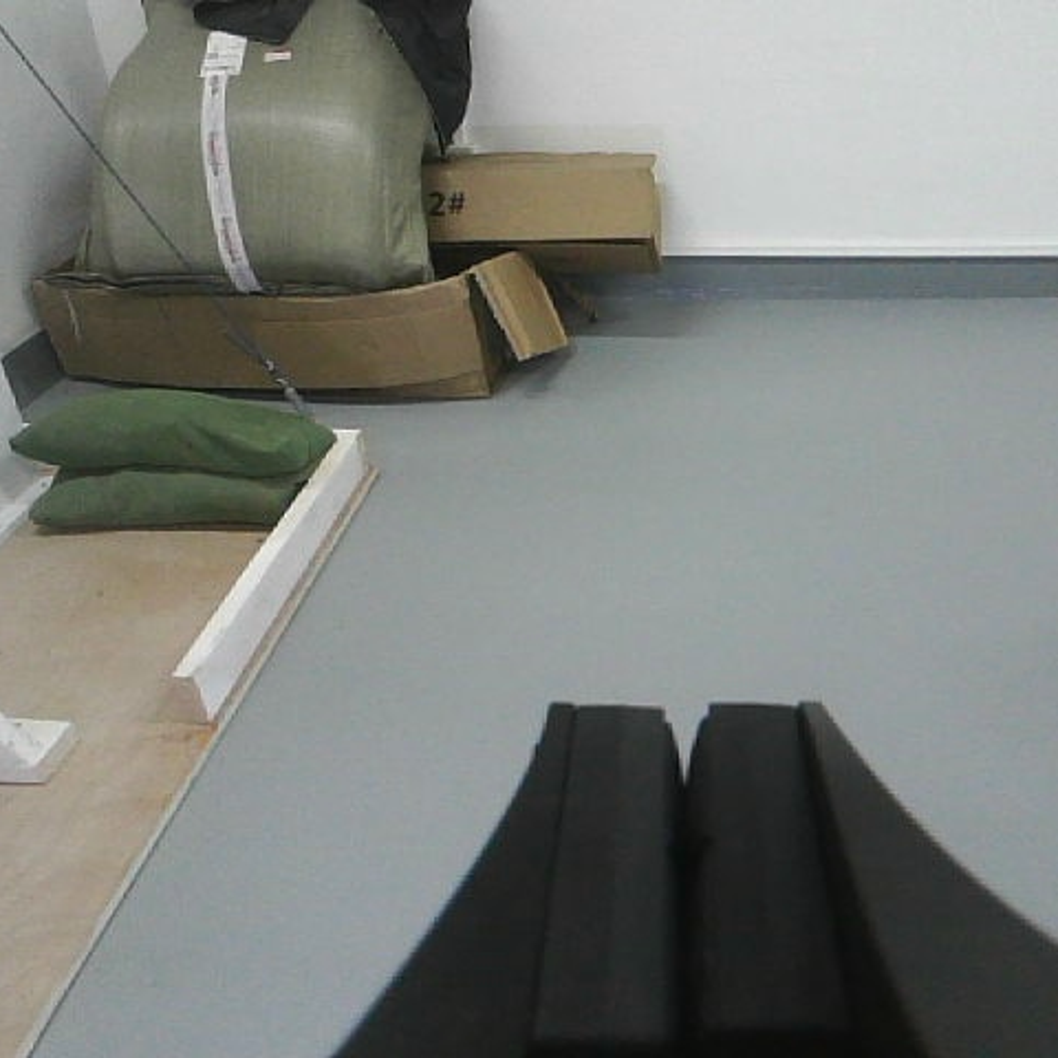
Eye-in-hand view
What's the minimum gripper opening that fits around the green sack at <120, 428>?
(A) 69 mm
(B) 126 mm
B

